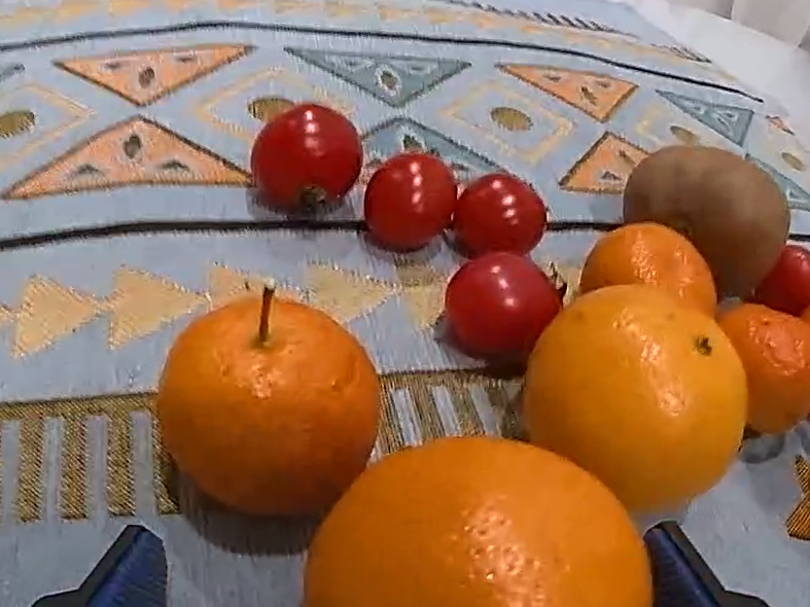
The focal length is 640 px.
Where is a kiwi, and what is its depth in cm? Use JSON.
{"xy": [713, 195], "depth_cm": 18.8}
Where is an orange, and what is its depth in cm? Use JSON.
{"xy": [479, 591], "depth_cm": 7.8}
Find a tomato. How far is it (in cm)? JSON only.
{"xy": [307, 154], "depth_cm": 17.5}
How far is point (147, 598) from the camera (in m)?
0.102
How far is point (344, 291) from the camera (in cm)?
17.6
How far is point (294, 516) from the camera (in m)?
0.134
